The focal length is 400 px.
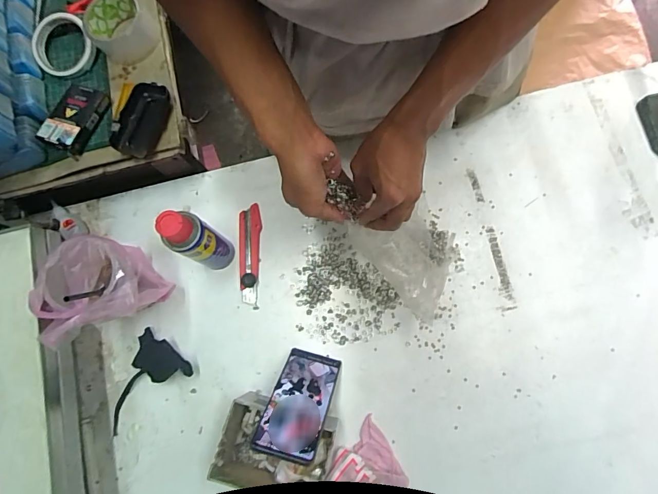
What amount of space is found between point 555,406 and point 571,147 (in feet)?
1.346

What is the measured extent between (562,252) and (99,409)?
739mm

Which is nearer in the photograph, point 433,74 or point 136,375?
point 433,74

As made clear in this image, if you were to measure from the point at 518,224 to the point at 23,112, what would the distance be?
74.0 cm

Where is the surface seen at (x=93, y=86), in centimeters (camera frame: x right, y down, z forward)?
(-36.0, -24.6, 63.0)

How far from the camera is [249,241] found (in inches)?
24.90

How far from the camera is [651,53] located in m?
1.400

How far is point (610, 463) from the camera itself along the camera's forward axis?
1.767 feet

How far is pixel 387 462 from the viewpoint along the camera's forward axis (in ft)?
1.802

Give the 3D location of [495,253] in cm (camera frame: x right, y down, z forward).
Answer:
(26.0, 1.1, 60.8)

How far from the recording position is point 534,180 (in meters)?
0.633

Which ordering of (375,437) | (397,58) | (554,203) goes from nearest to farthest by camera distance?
(397,58) < (375,437) < (554,203)

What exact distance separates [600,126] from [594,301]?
0.966 feet

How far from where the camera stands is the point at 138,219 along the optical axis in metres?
0.660

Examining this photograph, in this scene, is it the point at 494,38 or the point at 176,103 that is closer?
the point at 494,38

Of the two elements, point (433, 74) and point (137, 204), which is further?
point (137, 204)

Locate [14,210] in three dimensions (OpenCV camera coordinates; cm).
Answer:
(-39.4, -4.6, 51.9)

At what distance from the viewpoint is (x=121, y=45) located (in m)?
0.605

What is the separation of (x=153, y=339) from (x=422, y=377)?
404 mm

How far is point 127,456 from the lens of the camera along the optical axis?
587 millimetres

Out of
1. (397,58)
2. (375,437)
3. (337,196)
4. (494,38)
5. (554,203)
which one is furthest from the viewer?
(554,203)

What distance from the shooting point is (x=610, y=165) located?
24.67 inches

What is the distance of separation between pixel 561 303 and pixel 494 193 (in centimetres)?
19.8
